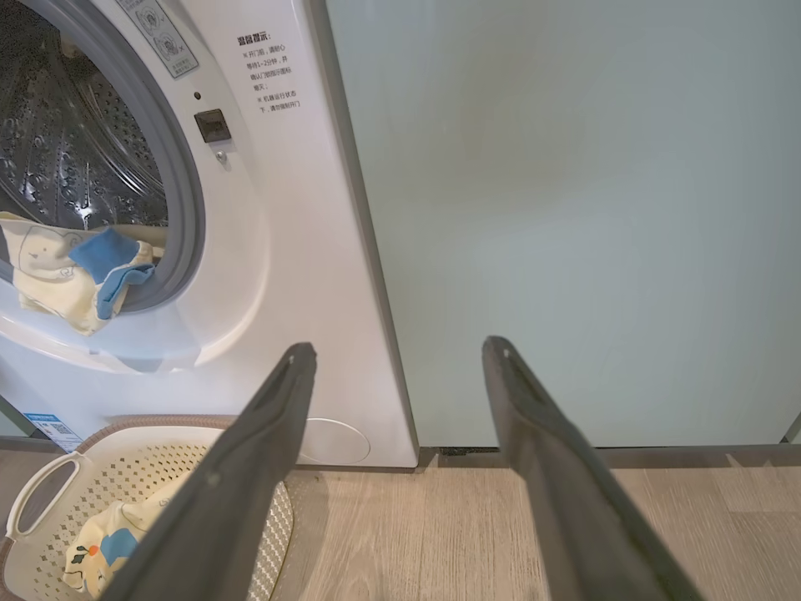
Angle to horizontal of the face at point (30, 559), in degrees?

80

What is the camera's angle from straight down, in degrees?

54

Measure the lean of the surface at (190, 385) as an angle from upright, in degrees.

1

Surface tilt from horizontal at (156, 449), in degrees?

80

